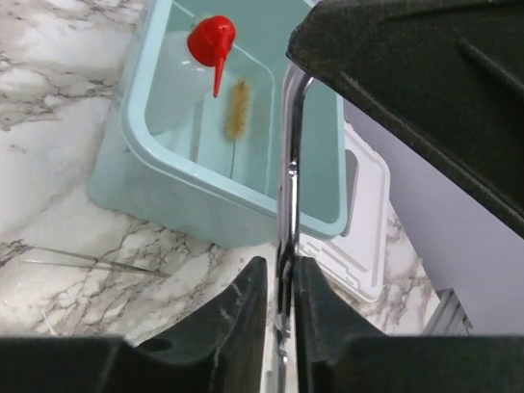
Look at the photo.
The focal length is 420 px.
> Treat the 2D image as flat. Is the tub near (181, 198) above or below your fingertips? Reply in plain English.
In the 2D image, the tub near (181, 198) is above the fingertips.
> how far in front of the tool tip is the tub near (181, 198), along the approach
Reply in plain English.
Along where the gripper points, the separation between its tips and the tub near (181, 198) is 5.7 inches.
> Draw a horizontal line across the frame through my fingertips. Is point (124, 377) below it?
Yes.
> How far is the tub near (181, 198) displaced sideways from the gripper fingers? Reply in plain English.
Compared with the fingertips, the tub near (181, 198) sits off to the side by 3.6 inches to the left.
